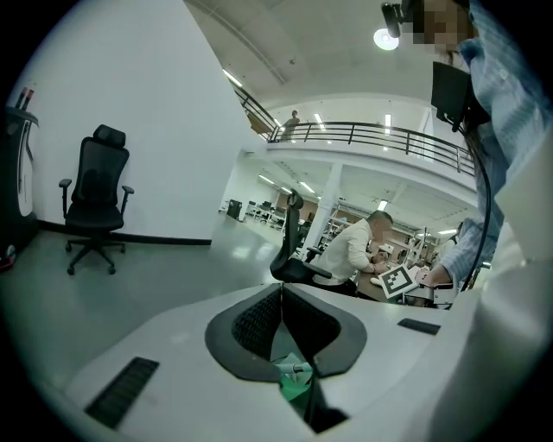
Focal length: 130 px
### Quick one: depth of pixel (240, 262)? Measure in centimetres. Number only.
199.3

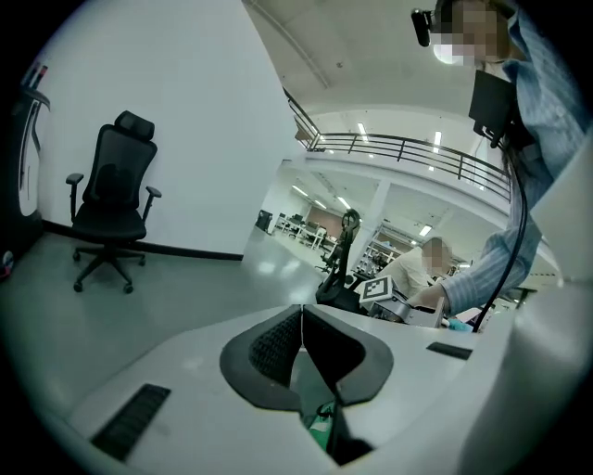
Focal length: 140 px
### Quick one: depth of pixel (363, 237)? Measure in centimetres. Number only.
275.5

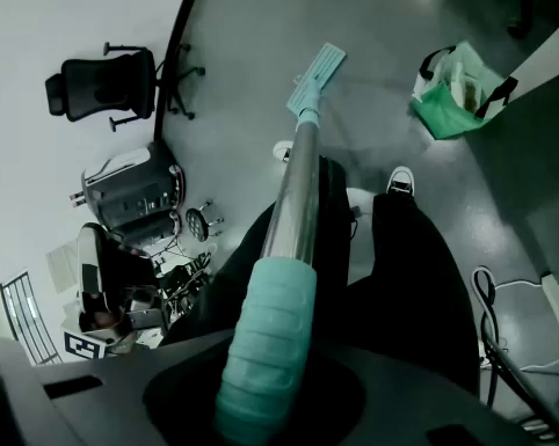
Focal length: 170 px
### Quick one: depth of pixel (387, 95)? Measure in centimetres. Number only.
55.7

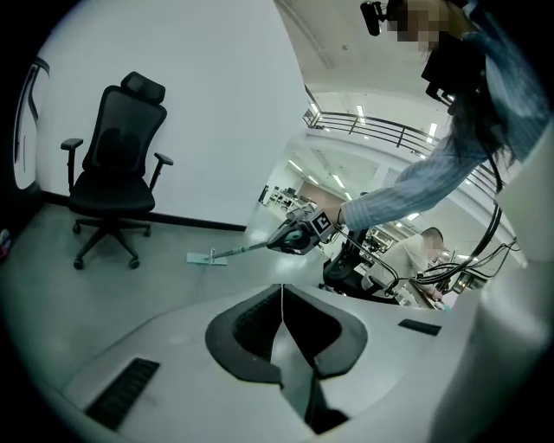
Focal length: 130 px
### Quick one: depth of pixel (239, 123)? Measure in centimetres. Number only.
109.0

